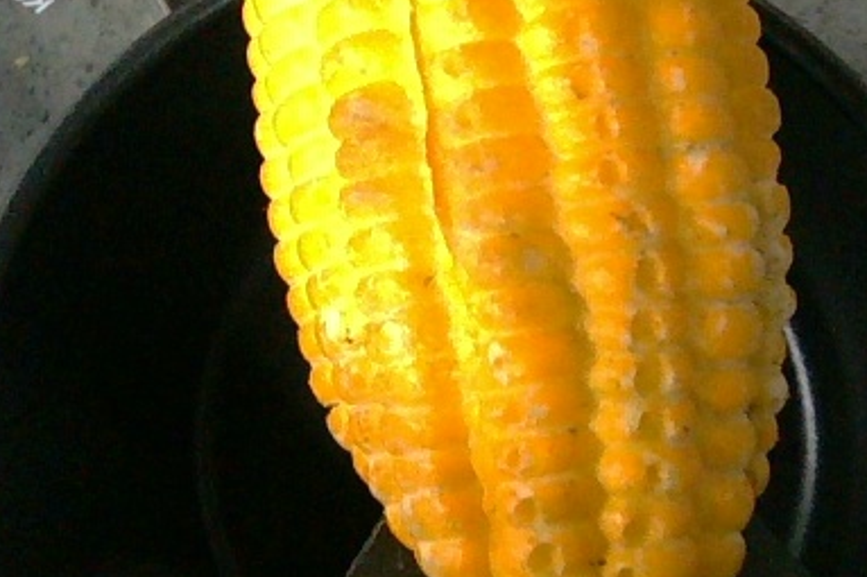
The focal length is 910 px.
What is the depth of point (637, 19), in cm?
7.1
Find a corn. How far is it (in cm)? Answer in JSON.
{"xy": [517, 109], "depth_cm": 7.0}
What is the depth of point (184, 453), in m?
0.21
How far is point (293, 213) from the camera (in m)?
0.08
